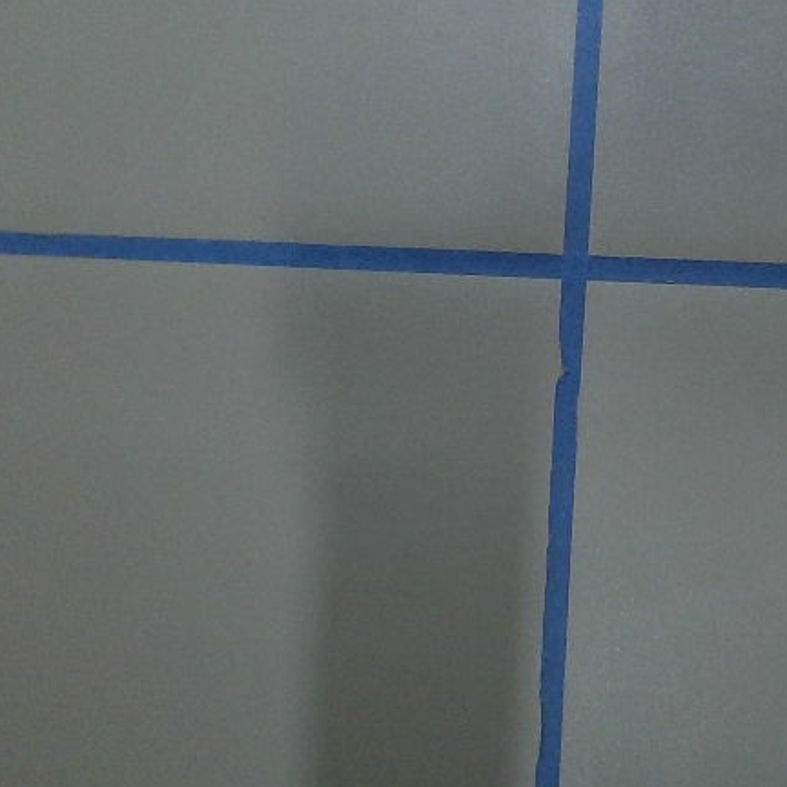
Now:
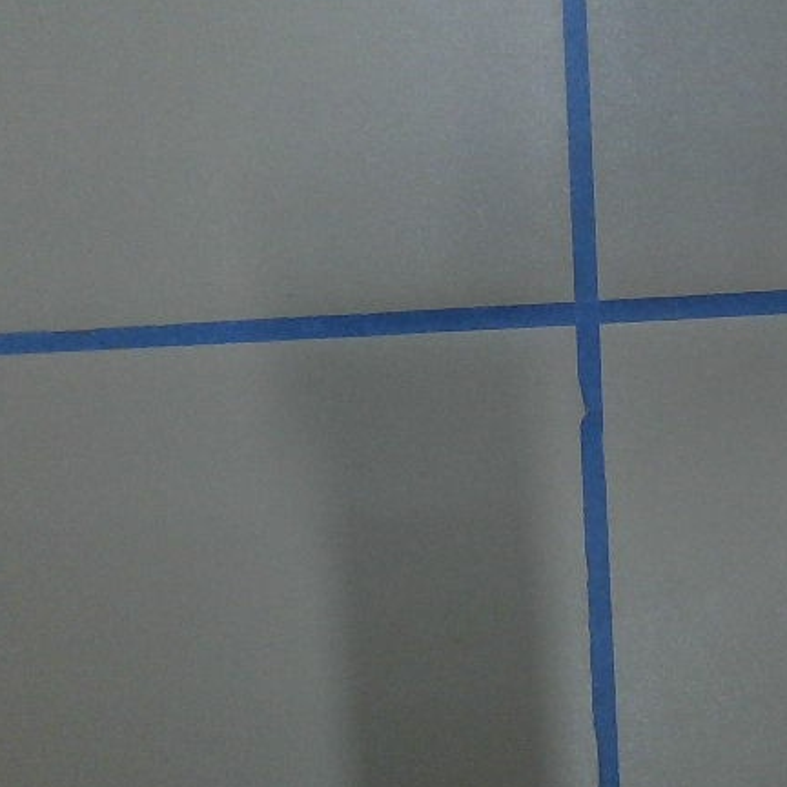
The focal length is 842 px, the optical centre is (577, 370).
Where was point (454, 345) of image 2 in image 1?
[432, 287]
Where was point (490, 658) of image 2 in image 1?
[440, 616]
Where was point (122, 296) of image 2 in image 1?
[91, 202]
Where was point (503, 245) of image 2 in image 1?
[494, 186]
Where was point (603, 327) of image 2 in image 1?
[590, 284]
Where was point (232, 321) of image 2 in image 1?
[202, 239]
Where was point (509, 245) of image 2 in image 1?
[499, 187]
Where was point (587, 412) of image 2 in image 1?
[564, 373]
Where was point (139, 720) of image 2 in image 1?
[75, 642]
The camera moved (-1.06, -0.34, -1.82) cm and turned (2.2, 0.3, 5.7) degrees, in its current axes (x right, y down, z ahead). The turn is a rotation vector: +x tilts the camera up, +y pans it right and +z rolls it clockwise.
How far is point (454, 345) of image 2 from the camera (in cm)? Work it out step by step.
In image 1: (432, 287)
Lens distortion: small
Without the rotation = (432, 287) rotated by (-2.2, -0.3, -5.7) degrees = (422, 334)
Disparity in x = 422 − 454 = -32 px
Pixels from centre = 422 − 577 = -155 px
Depth = (focal length × move right − pixels from centre × move ahead) / disparity = (842 × (-1.06) − (-155) × (-1.82)) / (-32) = (-892.52 − 282.1) / (-32) = -1174.62 / (-32) = 36.7 cm
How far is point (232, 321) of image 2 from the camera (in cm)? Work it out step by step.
In image 1: (202, 239)
Lens distortion: small
Without the rotation = (202, 239) rotated by (-2.2, -0.3, -5.7) degrees = (189, 310)
Disparity in x = 189 − 232 = -43 px
Pixels from centre = 189 − 577 = -388 px
Depth = (focal length × move right − pixels from centre × move ahead) / disparity = (842 × (-1.06) − (-388) × (-1.82)) / (-43) = (-892.52 − 706.16) / (-43) = -1598.68 / (-43) = 37.2 cm
